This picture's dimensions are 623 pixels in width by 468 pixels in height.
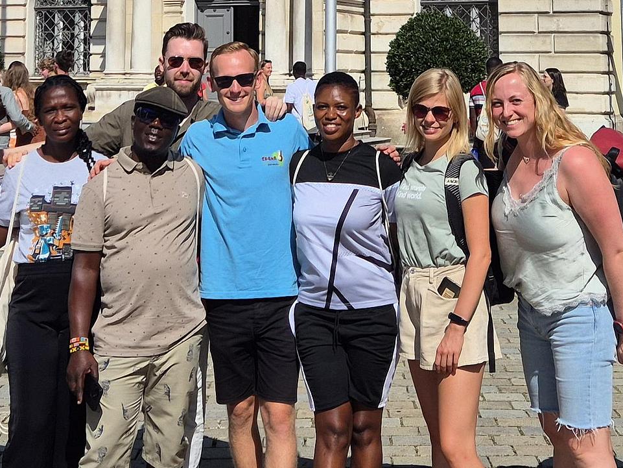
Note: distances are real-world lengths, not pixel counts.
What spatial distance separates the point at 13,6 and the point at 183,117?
2164cm

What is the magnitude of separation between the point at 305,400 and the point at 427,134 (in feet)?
10.0

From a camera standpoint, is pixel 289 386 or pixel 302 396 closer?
pixel 289 386

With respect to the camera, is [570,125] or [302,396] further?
[302,396]

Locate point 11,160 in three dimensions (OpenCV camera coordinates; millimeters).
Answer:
(-1428, -349, 4629)

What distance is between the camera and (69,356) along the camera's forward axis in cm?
445

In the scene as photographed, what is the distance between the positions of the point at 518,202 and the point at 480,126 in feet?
19.9

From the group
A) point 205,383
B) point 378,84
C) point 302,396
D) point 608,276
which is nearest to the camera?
point 608,276

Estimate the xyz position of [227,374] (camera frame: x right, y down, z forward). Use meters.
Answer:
(-0.41, 0.68, 4.65)

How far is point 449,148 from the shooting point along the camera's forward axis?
4.33 metres

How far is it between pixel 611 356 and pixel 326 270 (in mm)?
1298

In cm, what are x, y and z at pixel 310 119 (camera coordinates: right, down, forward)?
(-1, -157, 1324)

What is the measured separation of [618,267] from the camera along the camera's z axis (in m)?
3.94

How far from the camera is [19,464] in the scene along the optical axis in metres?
4.47

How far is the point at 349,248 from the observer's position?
441 centimetres

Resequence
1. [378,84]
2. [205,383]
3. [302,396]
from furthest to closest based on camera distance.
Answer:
[378,84] > [302,396] > [205,383]

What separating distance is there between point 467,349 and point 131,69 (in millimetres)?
18472

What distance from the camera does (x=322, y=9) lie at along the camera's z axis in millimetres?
21032

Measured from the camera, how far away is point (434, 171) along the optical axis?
4.30 m

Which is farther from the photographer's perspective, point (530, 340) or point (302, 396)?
point (302, 396)

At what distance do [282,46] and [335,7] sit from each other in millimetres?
5300

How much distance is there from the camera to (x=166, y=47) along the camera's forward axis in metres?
5.15

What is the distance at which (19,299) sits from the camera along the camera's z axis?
14.6 feet
